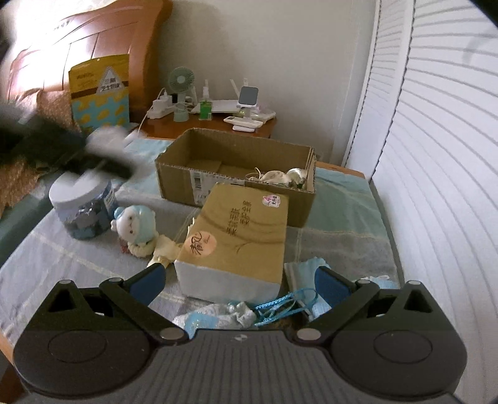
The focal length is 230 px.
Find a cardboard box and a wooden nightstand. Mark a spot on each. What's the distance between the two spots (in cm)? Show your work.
Cardboard box: at (230, 257), depth ≈ 20.0 cm
Wooden nightstand: at (163, 128), depth ≈ 74.6 cm
Difference in the image plane ≈ 42.7 cm
Depth difference = 74.6 − 20.0 = 54.6 cm
Total distance = √(difference in the image plane² + depth difference²) = √(42.7² + 54.6²) = 69.3 cm
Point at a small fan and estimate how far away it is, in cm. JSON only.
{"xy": [180, 82], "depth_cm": 72.7}
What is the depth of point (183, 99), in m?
0.769
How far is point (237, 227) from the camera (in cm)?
22.7
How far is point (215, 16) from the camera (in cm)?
71.2
